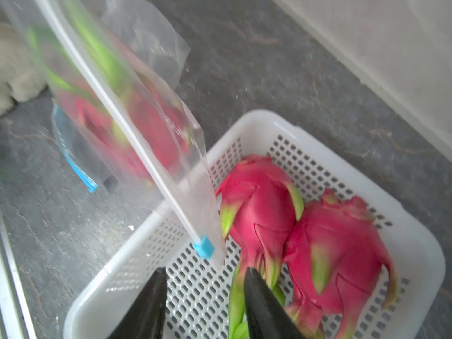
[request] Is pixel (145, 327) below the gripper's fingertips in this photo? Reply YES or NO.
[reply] YES
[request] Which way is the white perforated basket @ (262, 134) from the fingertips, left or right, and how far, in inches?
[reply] Right by 2.9 in
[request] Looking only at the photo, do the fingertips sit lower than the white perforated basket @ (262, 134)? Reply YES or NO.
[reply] YES
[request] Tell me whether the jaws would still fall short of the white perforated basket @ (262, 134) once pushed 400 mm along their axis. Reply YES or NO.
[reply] NO
